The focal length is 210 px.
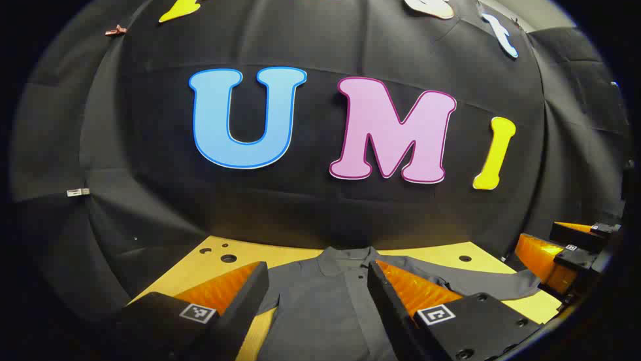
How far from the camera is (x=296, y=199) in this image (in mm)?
592

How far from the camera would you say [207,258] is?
0.57 m

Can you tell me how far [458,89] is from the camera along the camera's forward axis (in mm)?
453

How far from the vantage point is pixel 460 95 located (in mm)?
457

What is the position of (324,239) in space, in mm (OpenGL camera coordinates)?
(13, -218, -662)

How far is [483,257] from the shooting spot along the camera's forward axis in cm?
53.8

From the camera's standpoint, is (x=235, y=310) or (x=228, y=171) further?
(x=228, y=171)

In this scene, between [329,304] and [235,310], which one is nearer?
[235,310]

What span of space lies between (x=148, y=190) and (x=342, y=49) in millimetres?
822

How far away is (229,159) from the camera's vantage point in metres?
0.53

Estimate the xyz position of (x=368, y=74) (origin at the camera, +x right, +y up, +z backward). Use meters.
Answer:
(0.126, 0.307, -0.466)

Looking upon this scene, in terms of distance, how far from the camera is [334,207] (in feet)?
1.97

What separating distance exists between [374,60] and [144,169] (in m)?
0.84

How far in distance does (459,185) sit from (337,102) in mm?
457

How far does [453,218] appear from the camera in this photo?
0.59 meters

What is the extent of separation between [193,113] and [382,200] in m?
0.62

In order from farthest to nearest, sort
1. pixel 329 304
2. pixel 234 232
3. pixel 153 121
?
pixel 234 232
pixel 153 121
pixel 329 304
